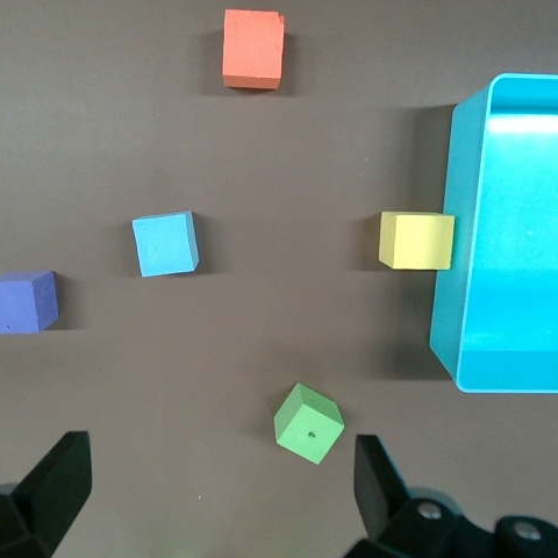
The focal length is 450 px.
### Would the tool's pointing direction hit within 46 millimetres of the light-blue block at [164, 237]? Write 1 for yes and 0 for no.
0

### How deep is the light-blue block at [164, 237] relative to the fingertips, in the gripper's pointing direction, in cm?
33.2 centimetres

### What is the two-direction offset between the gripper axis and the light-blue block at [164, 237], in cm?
left: 8.5 centimetres and up: 6.8 centimetres

